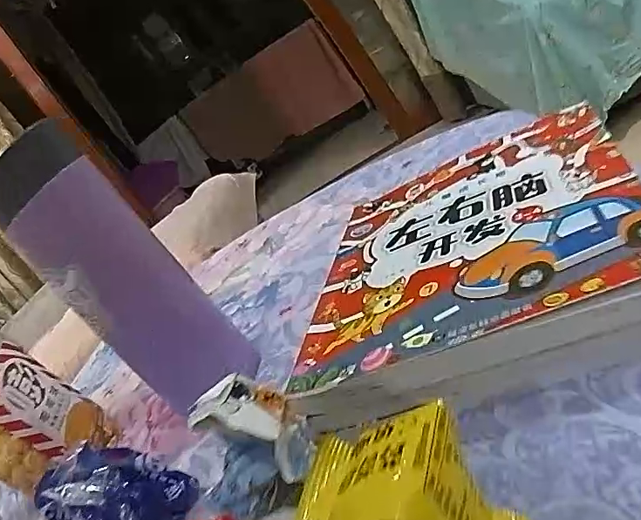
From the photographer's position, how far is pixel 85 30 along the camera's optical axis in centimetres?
298.4

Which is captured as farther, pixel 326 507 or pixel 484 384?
pixel 484 384

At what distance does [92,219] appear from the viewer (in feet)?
0.87

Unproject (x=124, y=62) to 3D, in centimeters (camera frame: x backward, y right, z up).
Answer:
(-313.9, -125.2, 132.6)

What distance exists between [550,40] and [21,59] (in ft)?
7.65

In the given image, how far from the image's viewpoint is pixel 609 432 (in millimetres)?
137

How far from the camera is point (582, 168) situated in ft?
0.73

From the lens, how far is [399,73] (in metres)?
2.41

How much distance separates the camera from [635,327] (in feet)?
0.51

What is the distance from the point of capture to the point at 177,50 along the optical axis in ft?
10.37

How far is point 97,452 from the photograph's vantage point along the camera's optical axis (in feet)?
0.81

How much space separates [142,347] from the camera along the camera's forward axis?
28.8 centimetres

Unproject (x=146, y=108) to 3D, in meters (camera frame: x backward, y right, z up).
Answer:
(-3.312, -1.129, 1.036)

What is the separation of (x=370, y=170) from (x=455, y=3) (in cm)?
156.2

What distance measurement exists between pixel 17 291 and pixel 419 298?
2.79 metres

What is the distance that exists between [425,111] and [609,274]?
2.45m

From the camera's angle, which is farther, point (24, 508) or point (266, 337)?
point (24, 508)

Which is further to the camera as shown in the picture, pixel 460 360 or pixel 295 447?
pixel 460 360

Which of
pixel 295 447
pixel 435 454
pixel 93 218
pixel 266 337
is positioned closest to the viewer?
pixel 435 454

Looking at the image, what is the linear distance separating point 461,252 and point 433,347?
0.184 feet

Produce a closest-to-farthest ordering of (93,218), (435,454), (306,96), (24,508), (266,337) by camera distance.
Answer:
(435,454)
(93,218)
(266,337)
(24,508)
(306,96)

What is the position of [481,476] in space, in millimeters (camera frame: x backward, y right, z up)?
(-154, 51, -67)

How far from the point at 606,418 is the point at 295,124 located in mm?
3482
